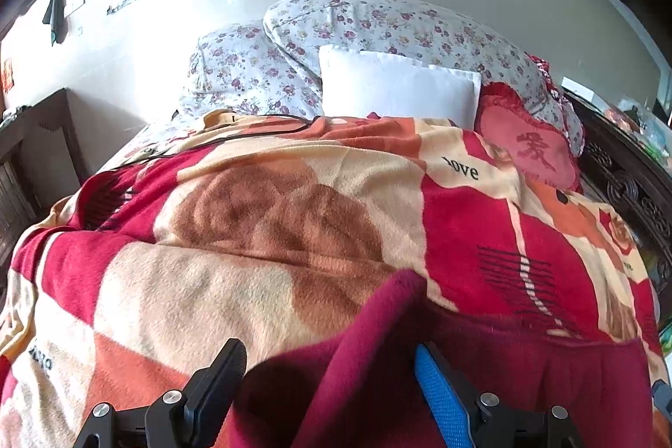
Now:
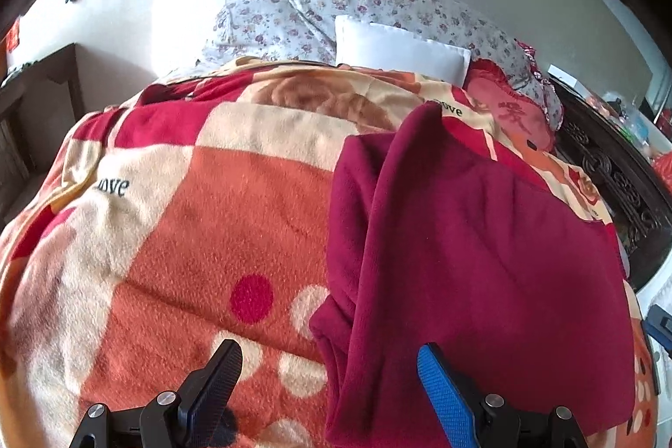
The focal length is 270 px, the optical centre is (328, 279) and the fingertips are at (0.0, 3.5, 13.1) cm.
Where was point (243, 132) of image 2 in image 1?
[132, 321]
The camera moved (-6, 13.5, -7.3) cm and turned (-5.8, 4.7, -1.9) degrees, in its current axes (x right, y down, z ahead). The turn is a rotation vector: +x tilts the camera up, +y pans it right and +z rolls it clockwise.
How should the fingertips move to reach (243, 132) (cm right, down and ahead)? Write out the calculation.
Same point in image 1: (132, 321)
Lens distortion: too large to triangulate
Estimated depth ≈ 19.8 cm
Right of the camera ≈ -7.3 cm
Down from the camera ≈ -12.5 cm
Offset = (right, down, depth) - fingertips = (-7.3, -12.5, 19.8) - (0.0, 3.5, 13.1) = (-7.3, -16.0, 6.7) cm
Would the fingertips close on that exact spot? no
